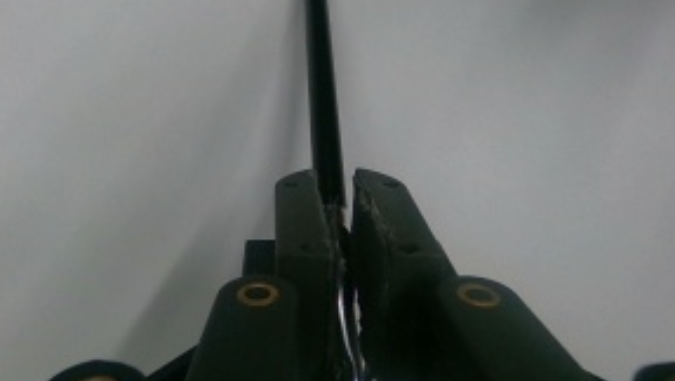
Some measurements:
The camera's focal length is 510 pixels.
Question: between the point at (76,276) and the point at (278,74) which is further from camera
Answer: point at (278,74)

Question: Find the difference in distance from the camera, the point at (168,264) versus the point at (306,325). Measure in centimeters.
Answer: 5.3

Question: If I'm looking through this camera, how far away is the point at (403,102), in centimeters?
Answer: 15.7

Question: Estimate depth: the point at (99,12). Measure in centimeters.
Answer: 15.5

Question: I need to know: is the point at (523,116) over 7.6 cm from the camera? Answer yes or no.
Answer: Yes.

